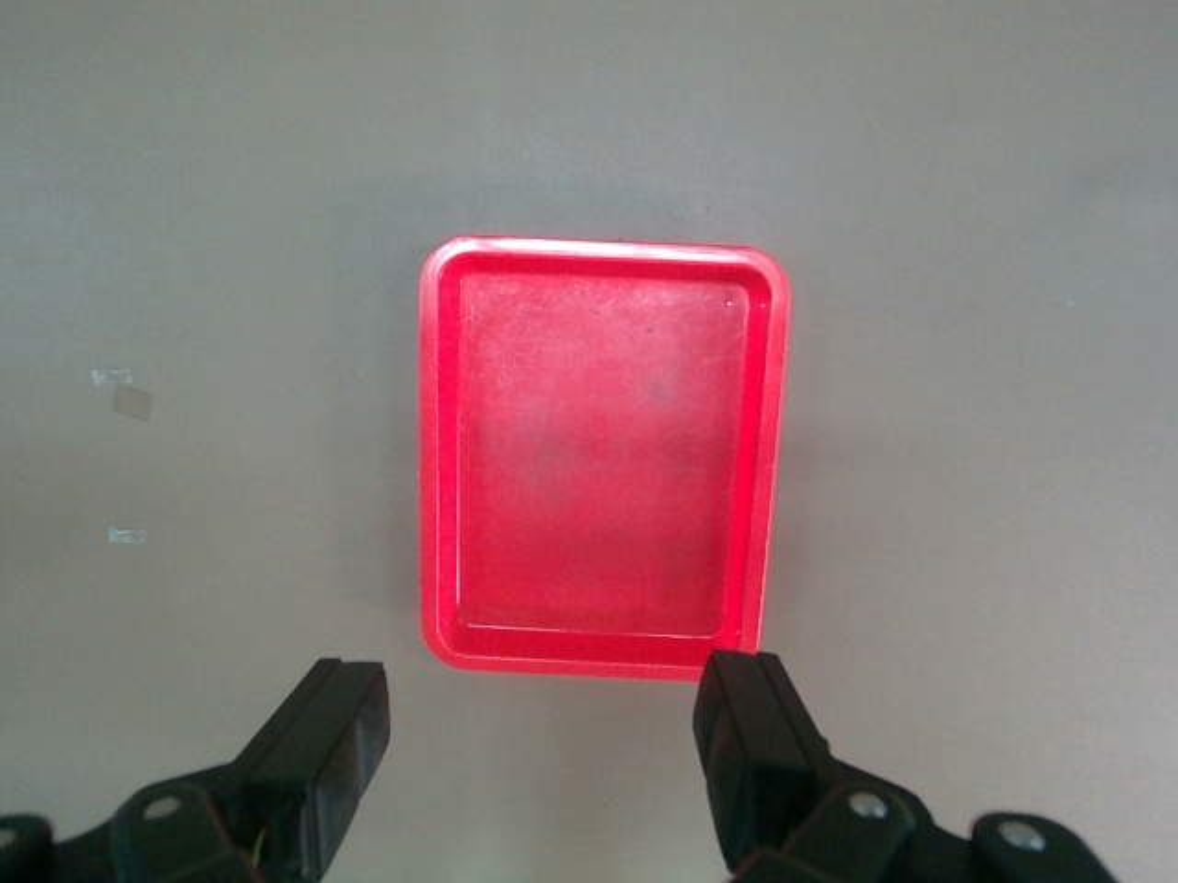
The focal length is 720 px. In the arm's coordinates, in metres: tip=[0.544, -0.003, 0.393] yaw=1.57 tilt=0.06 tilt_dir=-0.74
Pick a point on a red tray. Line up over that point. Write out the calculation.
Red tray: at (602, 378)
Where the gripper would land: (594, 440)
Error right in the image: about 0.007 m
Error up in the image: about 0.049 m
Image right, in the arm's axes = (cos(yaw), sin(yaw)) = (cos(1.57), sin(1.57)) = (0.001, 1.000)
Image up, in the arm's axes = (-sin(yaw), cos(yaw)) = (-1.000, 0.001)
Move = error right * image right + error up * image up = 0.007 * (0.001, 1.000) + 0.049 * (-1.000, 0.001) = (-0.049, 0.007) m
New position = tip + move = (0.544, -0.003) + (-0.049, 0.007) = (0.495, 0.004) m
Distance to move = sqrt((-0.049)^2 + 0.007^2) = 0.049 m
Lined up before the move (within 0.02 m)? 0.049 >= 0.02, so no
